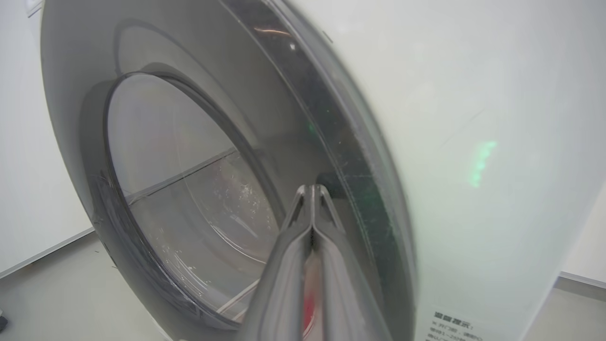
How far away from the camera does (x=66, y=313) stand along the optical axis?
58.5 centimetres

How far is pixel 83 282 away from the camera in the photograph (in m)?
0.678

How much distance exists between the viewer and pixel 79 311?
1.944 ft

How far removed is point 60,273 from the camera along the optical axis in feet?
2.309

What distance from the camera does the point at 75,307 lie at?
0.602 metres

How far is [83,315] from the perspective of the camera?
0.586 meters

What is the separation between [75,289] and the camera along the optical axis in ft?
2.154

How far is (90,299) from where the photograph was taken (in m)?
0.627

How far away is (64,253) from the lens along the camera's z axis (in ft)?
2.548
